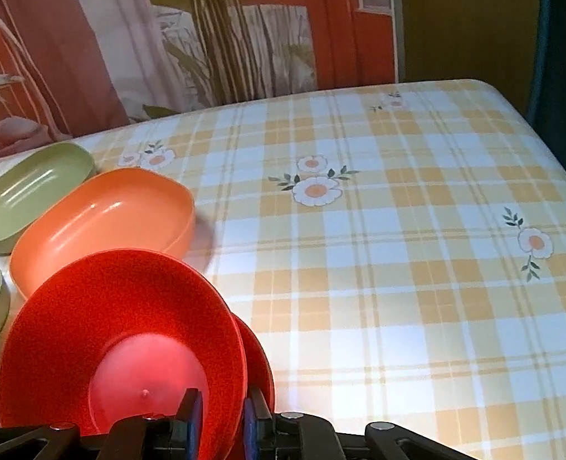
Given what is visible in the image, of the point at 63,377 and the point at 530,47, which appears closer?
the point at 63,377

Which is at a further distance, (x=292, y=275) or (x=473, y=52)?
(x=473, y=52)

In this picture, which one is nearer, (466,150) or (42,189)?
(466,150)

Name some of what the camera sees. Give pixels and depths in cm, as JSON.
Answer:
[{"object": "peach dish", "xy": [106, 228], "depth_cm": 34.0}, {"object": "painted backdrop", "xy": [72, 22], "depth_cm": 47.5}]

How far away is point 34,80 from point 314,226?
20.32 inches

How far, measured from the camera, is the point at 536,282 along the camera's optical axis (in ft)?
0.82

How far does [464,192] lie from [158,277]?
0.857 ft

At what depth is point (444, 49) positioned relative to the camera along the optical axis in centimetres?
51.1

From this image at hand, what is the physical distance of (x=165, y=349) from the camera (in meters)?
0.18

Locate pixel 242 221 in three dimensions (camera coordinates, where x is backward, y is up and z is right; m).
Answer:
(-0.328, 0.007, -0.032)

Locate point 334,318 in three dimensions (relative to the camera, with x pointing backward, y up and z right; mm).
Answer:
(-253, -53, 32)

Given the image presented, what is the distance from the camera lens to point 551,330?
22.2 cm

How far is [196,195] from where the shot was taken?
1.187ft

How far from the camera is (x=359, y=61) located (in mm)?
510

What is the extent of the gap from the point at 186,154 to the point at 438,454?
0.39 metres

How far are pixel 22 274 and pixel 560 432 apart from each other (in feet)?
1.31

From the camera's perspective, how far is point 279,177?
363 mm

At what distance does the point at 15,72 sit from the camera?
0.52 meters
